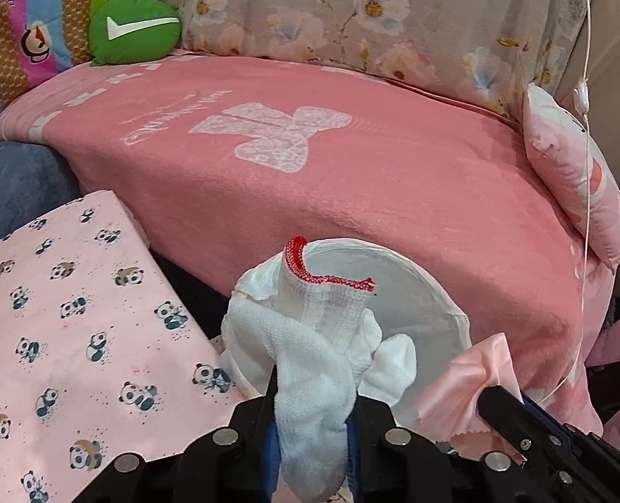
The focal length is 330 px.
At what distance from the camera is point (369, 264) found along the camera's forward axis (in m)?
0.400

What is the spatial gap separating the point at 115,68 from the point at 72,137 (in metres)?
0.502

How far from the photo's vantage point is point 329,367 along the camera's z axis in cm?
9.0

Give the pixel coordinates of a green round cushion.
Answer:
(133,28)

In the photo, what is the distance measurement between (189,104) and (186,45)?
0.667 meters

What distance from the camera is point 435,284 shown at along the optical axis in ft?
1.167

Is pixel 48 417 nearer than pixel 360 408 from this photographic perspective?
No

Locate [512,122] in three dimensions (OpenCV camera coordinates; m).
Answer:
(0.581, -0.397, 0.777)

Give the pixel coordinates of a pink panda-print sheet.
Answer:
(13, 358)

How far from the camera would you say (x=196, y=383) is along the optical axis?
25.5cm

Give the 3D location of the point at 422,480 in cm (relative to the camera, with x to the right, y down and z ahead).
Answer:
(2.4, 4.7, 5.4)

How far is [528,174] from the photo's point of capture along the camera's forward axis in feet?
1.891

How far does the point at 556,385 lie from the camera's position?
1.195 ft

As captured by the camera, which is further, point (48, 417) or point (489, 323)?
point (489, 323)

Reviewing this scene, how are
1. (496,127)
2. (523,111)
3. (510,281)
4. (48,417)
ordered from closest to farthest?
(48,417), (510,281), (523,111), (496,127)

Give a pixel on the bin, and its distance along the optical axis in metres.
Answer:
(429, 305), 0.366 metres

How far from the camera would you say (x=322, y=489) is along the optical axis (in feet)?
0.266

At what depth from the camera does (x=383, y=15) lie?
723 millimetres

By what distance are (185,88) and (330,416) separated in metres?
0.789

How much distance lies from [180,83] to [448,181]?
25.77 inches

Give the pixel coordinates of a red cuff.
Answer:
(310, 277)
